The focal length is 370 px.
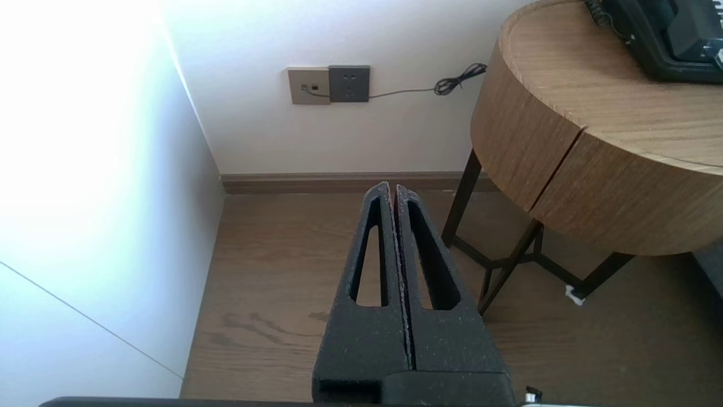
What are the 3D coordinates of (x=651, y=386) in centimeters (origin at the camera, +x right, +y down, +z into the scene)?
(62.1, 38.1, 77.7)

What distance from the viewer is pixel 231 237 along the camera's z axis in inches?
41.35

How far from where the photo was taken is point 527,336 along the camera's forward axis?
2.793 ft

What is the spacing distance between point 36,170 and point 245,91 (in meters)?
0.476

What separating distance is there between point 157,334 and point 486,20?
0.884 metres

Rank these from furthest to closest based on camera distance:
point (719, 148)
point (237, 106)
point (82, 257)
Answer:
point (237, 106) → point (82, 257) → point (719, 148)

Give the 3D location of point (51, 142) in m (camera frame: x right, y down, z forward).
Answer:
(-0.377, -0.080, 0.441)

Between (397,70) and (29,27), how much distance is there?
59.7cm

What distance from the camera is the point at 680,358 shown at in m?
0.812

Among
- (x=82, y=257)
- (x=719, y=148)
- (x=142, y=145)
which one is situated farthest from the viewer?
(x=142, y=145)

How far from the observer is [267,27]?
27.74 inches

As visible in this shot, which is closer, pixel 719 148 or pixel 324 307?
pixel 719 148

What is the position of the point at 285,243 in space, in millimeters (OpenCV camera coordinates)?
(-215, 98, 1035)

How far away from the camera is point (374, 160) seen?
102.8cm

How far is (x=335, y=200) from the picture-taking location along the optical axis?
1126 millimetres

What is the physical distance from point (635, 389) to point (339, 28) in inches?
38.14

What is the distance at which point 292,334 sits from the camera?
2.863 feet

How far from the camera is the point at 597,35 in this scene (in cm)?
52.7

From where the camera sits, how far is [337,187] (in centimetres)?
111.7

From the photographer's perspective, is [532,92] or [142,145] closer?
[532,92]

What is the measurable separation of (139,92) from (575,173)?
686 mm

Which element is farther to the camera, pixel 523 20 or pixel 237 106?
pixel 237 106

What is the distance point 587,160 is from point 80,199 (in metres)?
0.638
